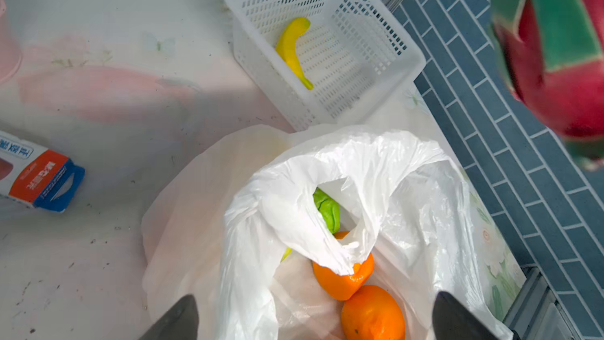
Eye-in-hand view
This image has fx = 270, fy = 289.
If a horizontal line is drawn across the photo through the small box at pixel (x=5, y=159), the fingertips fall below it.
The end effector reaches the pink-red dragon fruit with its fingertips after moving 13.5 cm right, 6.9 cm up and 8.1 cm forward.
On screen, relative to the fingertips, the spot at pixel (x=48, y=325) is lower.
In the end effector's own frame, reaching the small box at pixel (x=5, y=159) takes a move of 27.9 cm left, 3.5 cm down and 15.0 cm forward.
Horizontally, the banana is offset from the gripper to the left.
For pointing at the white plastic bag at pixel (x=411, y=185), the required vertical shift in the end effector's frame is down.
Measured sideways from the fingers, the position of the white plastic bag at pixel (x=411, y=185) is 10.8 cm right.
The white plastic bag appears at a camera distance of 30.8 cm.
